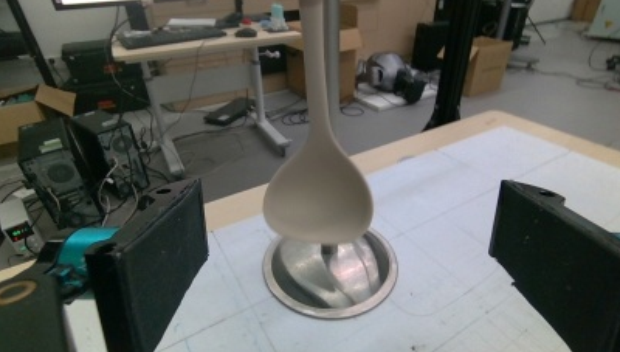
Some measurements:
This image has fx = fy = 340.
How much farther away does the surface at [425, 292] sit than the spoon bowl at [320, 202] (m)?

It's 0.098 m deeper.

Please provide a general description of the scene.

A beige ladle hangs in front of a round metal bowl on a white-topped table, with black gripper jaws to the left and right. Behind the table is a cluttered room with a desk, computer equipment, cardboard boxes and loose cables on a grey floor.

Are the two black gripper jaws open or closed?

The two black gripper jaws are open, with a wide gap between them.

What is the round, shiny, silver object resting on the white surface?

A metal bowl

